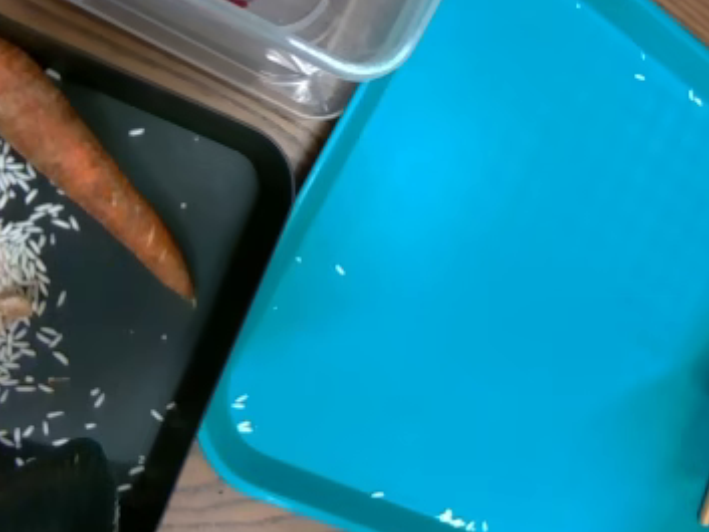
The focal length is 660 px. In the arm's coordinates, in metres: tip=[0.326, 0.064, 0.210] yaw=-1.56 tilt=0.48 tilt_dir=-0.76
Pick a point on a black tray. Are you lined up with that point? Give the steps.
Black tray: at (203, 161)
Where the gripper would land: (266, 268)
Offset right in the image ≈ -0.025 m
Offset up in the image ≈ 0.046 m
Image right, in the arm's axes = (cos(yaw), sin(yaw)) = (cos(-1.56), sin(-1.56)) = (0.011, -1.000)
Image up, in the arm's axes = (-sin(yaw), cos(yaw)) = (1.000, 0.011)
Move = offset right * image right + offset up * image up = -0.025 * (0.011, -1.000) + 0.046 * (1.000, 0.011) = (0.046, 0.026) m
Target = tip + move = (0.326, 0.064) + (0.046, 0.026) = (0.372, 0.090) m
Distance to move = sqrt(0.046^2 + 0.026^2) = 0.053 m
Lined up (within 0.02 m)? 0.053 >= 0.02, so no
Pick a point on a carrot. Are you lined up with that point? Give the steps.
Carrot: at (7, 89)
Where the gripper would land: (266, 268)
Offset right in the image ≈ -0.092 m
Offset up in the image ≈ 0.072 m
Image right, in the arm's axes = (cos(yaw), sin(yaw)) = (cos(-1.56), sin(-1.56)) = (0.011, -1.000)
Image up, in the arm's axes = (-sin(yaw), cos(yaw)) = (1.000, 0.011)
Move = offset right * image right + offset up * image up = -0.092 * (0.011, -1.000) + 0.072 * (1.000, 0.011) = (0.071, 0.093) m
Target = tip + move = (0.326, 0.064) + (0.071, 0.093) = (0.397, 0.157) m
Distance to move = sqrt(0.071^2 + 0.093^2) = 0.117 m
Lined up (within 0.02 m)? 0.117 >= 0.02, so no
